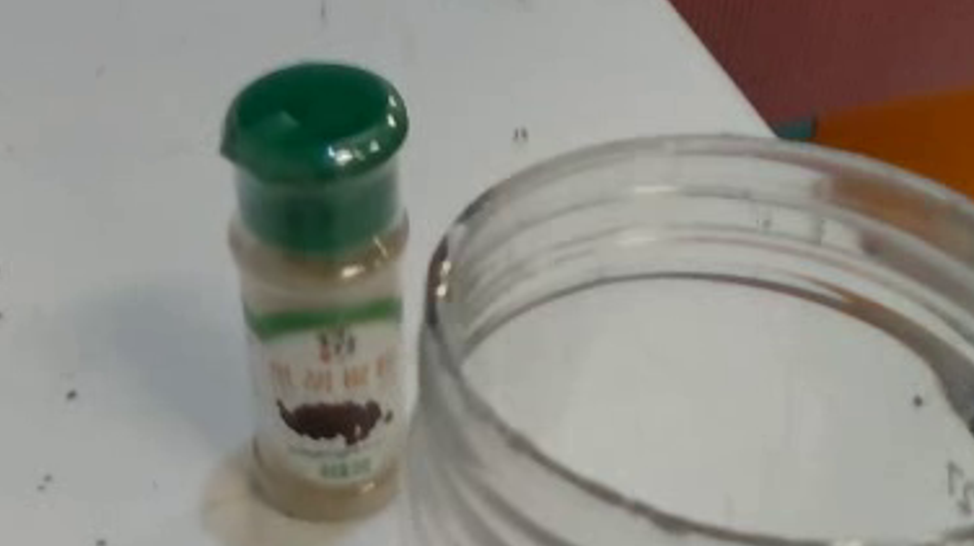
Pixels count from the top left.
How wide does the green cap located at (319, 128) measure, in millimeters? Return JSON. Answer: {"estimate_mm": 34}
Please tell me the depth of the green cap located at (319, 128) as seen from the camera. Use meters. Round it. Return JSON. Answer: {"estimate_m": 0.31}
